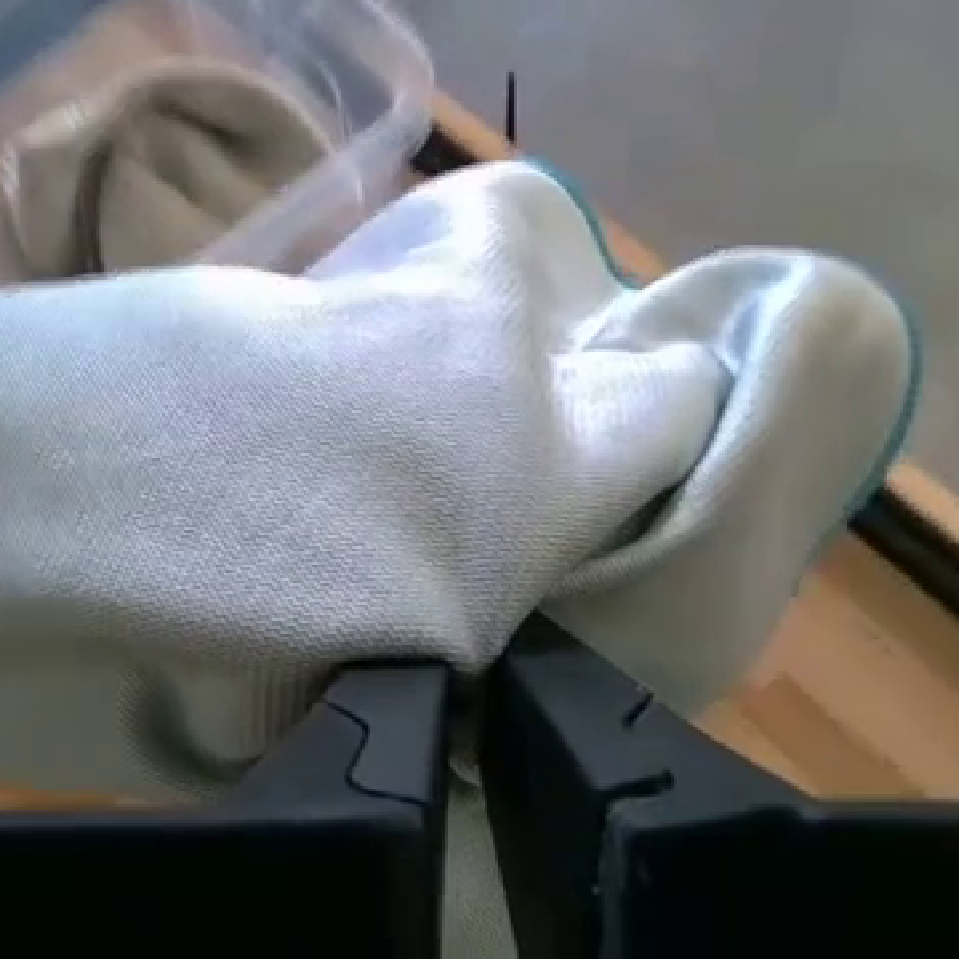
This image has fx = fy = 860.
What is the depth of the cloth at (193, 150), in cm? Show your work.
Physical size ~ 14.2 cm
Edge pixels: (12, 235), (295, 103)
Size in pixels = sqrt((295 - 12)**2 + (235 - 103)**2) = 312 px
Distance = focal length * physical size / size in pixels = 860 * 14.2 / 312 = 39.1 cm
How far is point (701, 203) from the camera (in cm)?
139.8
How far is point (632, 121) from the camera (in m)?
1.453
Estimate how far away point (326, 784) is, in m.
0.060
